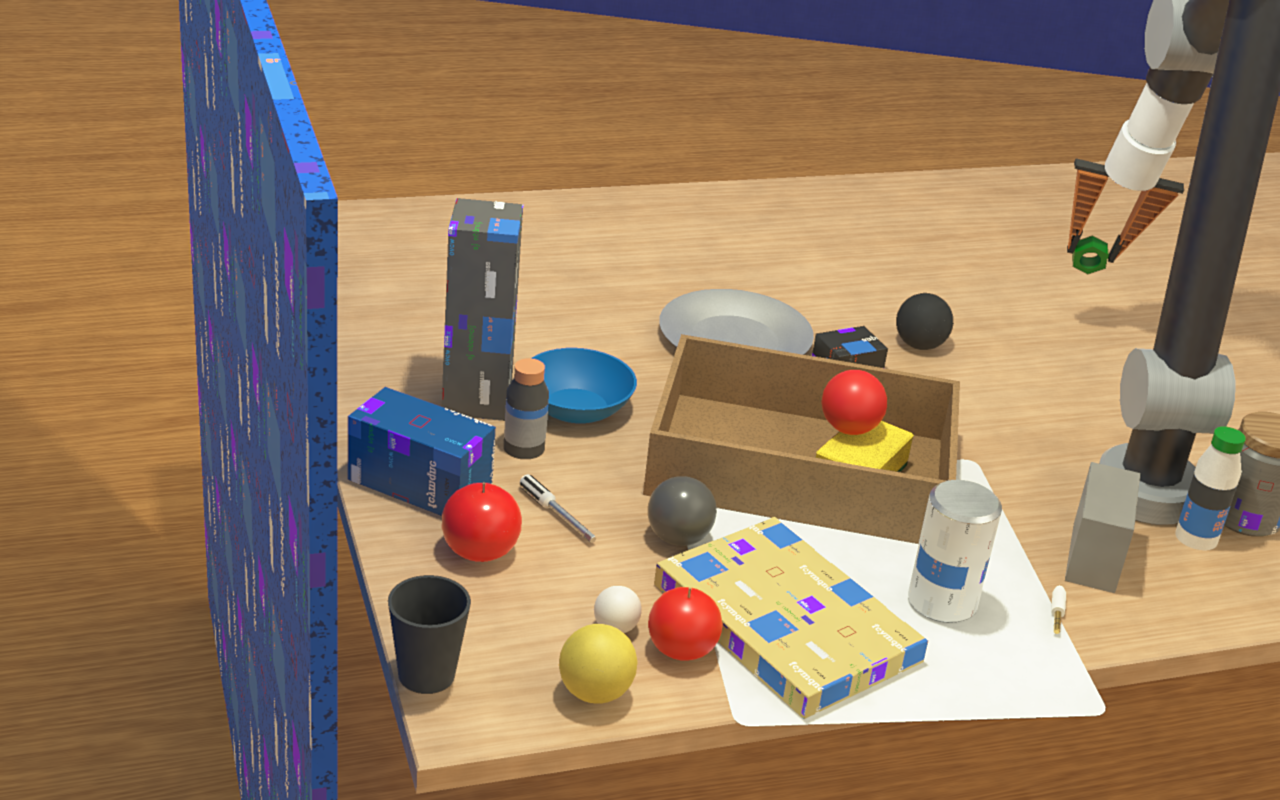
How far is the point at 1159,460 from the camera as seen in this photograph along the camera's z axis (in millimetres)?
1786

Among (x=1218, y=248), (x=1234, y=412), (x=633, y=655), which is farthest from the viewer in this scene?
(x=1234, y=412)

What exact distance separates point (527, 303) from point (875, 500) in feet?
1.792

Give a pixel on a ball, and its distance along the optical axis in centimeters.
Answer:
[854, 402], 177.1 centimeters

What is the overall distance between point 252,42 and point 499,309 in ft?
1.675

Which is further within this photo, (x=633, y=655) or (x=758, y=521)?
(x=758, y=521)

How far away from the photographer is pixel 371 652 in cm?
247.6

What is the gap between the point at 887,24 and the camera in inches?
182.67

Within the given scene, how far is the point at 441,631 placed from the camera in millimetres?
1445

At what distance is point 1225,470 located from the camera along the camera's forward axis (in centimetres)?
172.5

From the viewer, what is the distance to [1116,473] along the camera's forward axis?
5.695 feet

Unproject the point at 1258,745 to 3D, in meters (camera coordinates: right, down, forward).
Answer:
(0.872, 0.487, 2.484)

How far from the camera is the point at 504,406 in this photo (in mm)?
1844

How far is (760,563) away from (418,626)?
1.178 feet

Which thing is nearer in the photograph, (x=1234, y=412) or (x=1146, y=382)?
(x=1146, y=382)

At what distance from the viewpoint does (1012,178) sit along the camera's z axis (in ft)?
8.201

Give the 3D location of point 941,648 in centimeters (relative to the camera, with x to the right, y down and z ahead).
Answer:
(27.5, 22.6, 160.5)

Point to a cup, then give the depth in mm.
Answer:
(428, 645), 1453 mm

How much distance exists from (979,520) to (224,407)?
837 millimetres
